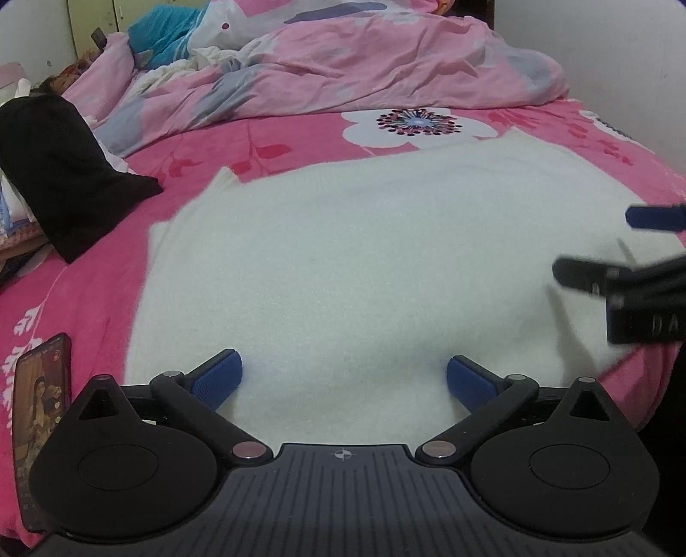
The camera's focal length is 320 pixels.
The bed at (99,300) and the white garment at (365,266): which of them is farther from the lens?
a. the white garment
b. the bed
b. the bed

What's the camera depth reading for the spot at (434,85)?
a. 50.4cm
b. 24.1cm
a. 50.4cm

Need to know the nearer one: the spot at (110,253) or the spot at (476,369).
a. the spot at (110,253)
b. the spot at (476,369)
b. the spot at (476,369)

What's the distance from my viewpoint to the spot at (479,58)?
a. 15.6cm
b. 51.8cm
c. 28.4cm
b. 51.8cm

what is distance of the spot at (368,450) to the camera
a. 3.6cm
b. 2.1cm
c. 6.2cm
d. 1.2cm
c. 6.2cm

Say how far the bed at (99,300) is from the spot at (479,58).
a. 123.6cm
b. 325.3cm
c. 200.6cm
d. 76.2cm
d. 76.2cm

